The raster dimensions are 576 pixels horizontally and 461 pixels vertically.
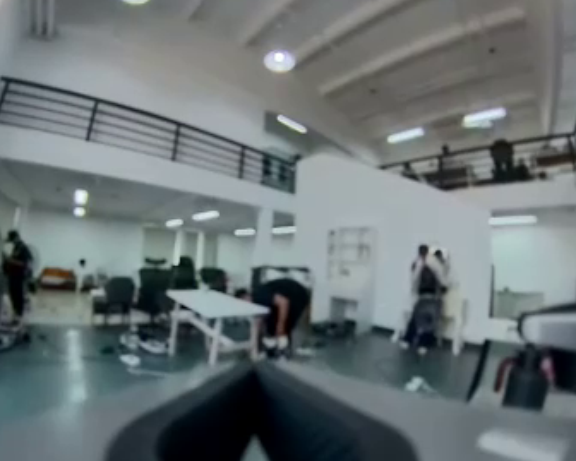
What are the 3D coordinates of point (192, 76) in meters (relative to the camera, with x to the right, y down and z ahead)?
(-1.813, -3.124, 4.474)

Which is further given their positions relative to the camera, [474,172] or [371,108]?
[371,108]

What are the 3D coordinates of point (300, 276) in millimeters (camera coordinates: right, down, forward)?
(269, 933, 5155)

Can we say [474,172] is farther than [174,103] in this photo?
Yes

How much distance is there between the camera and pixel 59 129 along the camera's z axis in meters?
2.823

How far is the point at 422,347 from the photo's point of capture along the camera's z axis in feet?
11.120

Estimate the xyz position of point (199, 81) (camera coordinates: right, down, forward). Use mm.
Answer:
(-1705, -3057, 4593)

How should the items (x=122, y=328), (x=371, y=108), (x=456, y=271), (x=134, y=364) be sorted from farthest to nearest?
(x=371, y=108) > (x=456, y=271) > (x=122, y=328) > (x=134, y=364)

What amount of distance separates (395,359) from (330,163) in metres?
3.902

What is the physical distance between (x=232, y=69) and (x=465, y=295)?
619.9cm

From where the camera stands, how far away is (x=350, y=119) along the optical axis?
8.066m

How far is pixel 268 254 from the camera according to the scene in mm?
5487

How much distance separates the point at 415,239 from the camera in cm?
415.3

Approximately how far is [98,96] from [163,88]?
121.8 centimetres

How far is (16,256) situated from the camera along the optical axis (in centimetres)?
286.1

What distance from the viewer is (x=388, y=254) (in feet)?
14.511

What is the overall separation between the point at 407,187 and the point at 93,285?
8.679 meters

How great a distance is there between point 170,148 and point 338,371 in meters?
4.298

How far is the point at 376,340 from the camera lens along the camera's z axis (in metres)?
3.752

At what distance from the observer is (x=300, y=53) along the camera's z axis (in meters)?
5.552

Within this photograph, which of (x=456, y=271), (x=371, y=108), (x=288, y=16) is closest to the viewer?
(x=456, y=271)

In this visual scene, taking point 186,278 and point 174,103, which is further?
point 174,103

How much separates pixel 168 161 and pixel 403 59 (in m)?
5.759
